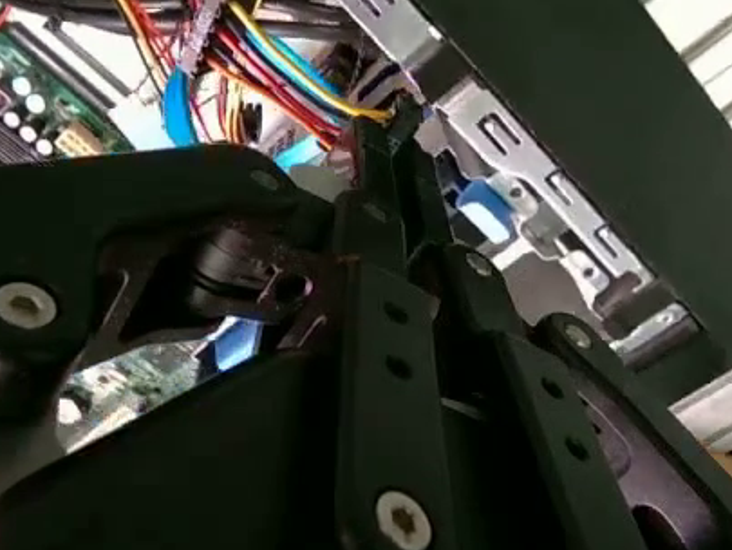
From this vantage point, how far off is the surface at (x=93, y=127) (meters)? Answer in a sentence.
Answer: From where the picture was taken, the surface at (x=93, y=127) is about 0.323 m away.
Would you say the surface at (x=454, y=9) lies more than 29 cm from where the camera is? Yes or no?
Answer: No
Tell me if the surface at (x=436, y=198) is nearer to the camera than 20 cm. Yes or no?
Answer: Yes
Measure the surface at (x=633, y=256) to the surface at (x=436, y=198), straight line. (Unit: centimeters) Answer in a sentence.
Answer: The real-world distance between the surface at (x=633, y=256) and the surface at (x=436, y=198) is approximately 7.8 cm.
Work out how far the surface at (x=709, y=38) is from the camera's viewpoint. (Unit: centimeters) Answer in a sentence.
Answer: Seen from the camera, the surface at (x=709, y=38) lies at a depth of 33.8 cm.
